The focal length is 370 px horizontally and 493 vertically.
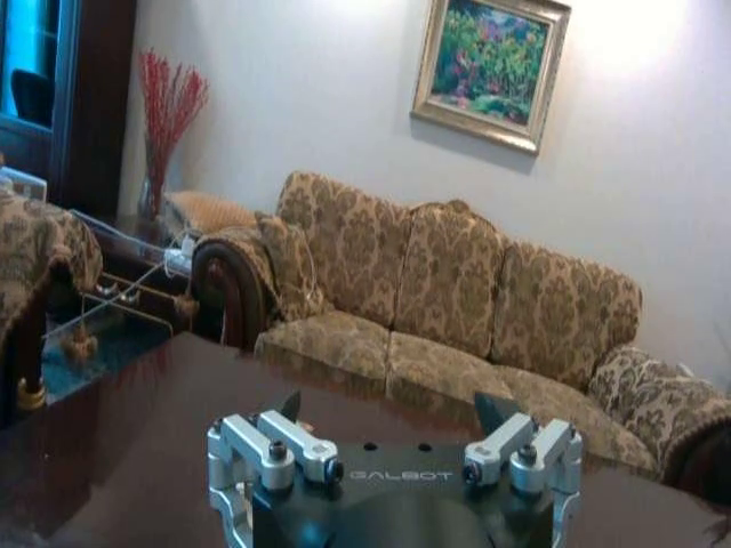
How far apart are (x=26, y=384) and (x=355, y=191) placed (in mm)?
1491

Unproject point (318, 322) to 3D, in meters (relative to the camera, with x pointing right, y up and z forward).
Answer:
(-0.228, -0.148, 1.652)

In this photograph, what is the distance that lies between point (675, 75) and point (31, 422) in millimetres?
2977

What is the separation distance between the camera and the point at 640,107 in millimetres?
2164

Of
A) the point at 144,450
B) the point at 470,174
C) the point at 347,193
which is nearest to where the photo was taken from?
the point at 144,450

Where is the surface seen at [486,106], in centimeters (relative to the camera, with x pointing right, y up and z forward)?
(70.7, 77.9, 223.8)

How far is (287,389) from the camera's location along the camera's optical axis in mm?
936

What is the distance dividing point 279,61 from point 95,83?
1.04m

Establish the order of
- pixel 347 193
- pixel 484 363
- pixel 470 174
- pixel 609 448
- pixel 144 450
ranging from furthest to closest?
pixel 470 174
pixel 347 193
pixel 484 363
pixel 609 448
pixel 144 450

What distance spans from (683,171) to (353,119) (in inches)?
78.12

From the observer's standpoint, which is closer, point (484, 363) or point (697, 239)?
point (484, 363)

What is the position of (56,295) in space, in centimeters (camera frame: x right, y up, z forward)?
(-91.2, -3.8, 107.4)

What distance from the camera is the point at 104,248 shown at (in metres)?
1.59

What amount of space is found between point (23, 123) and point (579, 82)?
3.15m

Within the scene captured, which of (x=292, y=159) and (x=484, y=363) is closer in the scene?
(x=484, y=363)

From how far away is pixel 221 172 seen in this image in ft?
7.79

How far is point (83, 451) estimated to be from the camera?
0.57 metres

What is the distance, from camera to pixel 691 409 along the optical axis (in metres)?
1.41

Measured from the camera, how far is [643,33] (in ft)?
6.97

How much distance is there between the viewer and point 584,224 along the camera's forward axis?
225.2 cm

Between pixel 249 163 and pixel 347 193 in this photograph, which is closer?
pixel 347 193

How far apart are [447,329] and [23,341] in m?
1.67

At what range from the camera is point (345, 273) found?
200.9cm
